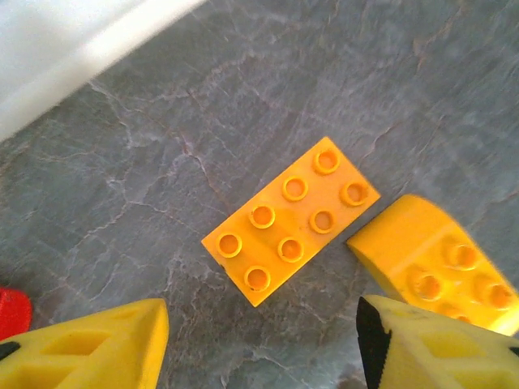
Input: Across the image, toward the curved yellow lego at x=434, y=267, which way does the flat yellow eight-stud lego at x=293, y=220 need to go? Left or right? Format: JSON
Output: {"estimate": "right"}
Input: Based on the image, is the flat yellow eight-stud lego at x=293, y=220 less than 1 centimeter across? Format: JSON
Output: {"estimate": false}
